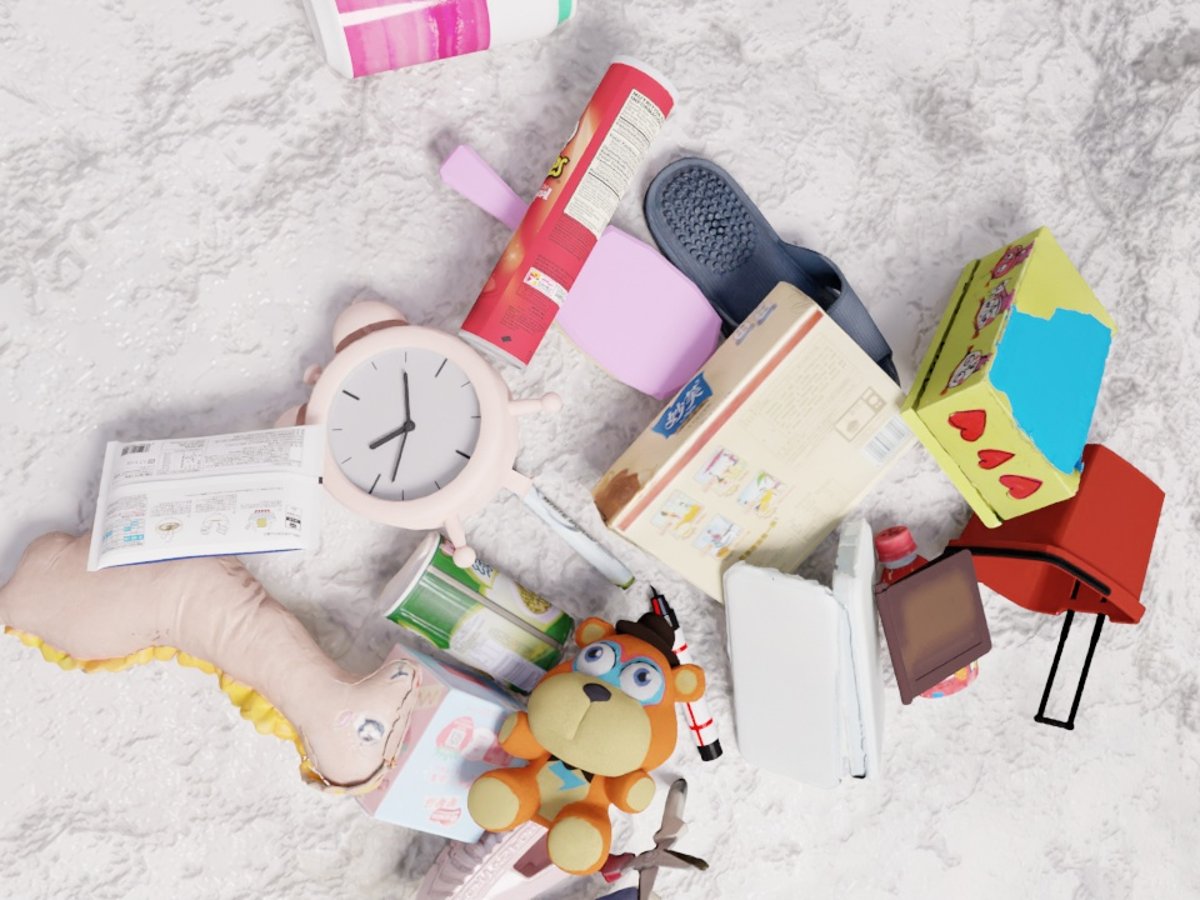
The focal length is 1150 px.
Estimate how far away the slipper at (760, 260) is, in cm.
86.1
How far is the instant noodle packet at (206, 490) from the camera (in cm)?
70.5
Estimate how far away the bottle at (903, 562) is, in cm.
93.1
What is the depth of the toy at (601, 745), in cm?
75.8
